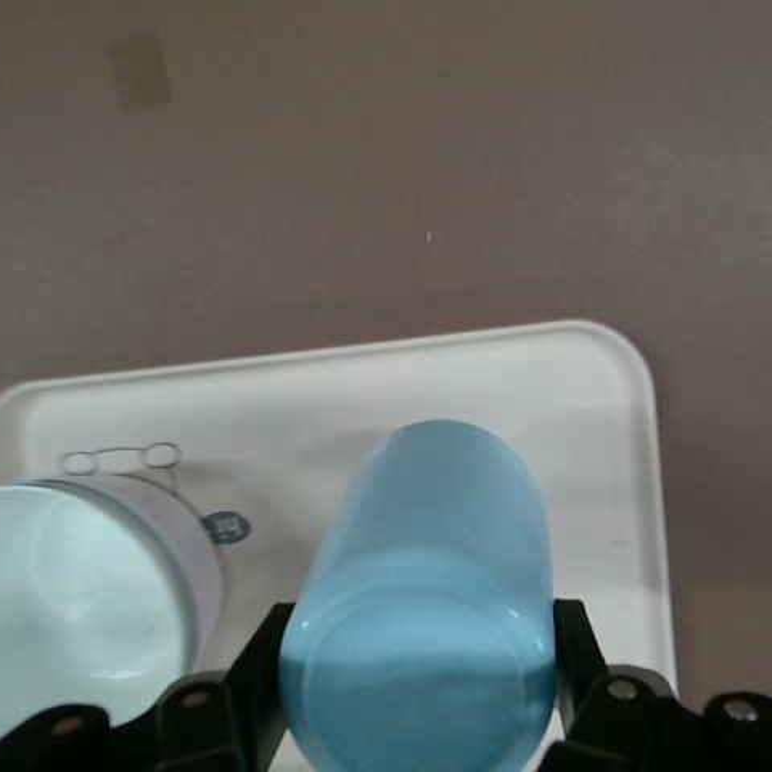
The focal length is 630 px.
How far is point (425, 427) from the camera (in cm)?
20.6
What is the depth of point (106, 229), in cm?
27.9
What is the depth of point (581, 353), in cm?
27.2
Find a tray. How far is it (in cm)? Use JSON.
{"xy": [261, 441], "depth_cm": 28.6}
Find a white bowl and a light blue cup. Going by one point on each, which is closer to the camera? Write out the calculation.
White bowl: at (86, 579), depth ≈ 28.2 cm
Light blue cup: at (418, 652), depth ≈ 12.2 cm
Comparison: 12.2 < 28.2
Closer to the camera: light blue cup
